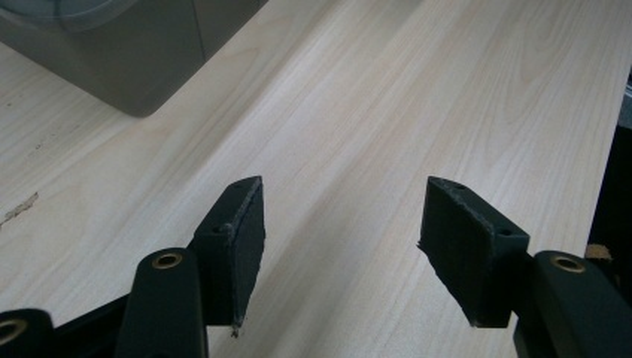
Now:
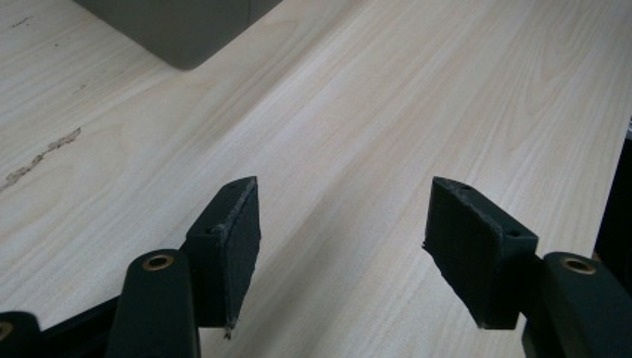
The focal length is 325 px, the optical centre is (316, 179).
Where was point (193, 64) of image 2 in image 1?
[148, 111]
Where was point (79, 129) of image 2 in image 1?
[37, 193]
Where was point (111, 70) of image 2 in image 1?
[66, 126]
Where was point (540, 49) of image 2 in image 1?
[519, 49]
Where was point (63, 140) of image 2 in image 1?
[20, 208]
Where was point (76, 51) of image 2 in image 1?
[30, 109]
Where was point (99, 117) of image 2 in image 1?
[56, 178]
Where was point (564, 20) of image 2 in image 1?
[543, 13]
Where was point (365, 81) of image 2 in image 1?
[332, 106]
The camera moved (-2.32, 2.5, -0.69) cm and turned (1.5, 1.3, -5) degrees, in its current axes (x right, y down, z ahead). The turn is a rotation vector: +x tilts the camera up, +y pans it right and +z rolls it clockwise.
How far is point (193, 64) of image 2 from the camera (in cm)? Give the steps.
In image 1: (148, 111)
Lens distortion: small
Without the rotation = (148, 111) rotated by (-1.5, -1.3, 5) degrees = (146, 104)
Parallax in x = 146 - 193 = -47 px
Pixels from centre = 146 - 316 = -170 px
Depth = (focal length * move right - pixels from centre * move ahead) / parallax = (325 * (-2.32) - (-170) * (-0.69)) / (-47) = (-754 - 117.3) / (-47) = -871.3 / (-47) = 18.5 cm
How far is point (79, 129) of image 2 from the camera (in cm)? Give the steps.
In image 1: (37, 193)
Lens distortion: small
Without the rotation = (37, 193) rotated by (-1.5, -1.3, 5) degrees = (23, 177)
Parallax in x = 23 - 79 = -56 px
Pixels from centre = 23 - 316 = -293 px
Depth = (focal length * move right - pixels from centre * move ahead) / parallax = (325 * (-2.32) - (-293) * (-0.69)) / (-56) = (-754 - 202.17) / (-56) = -956.17 / (-56) = 17.1 cm
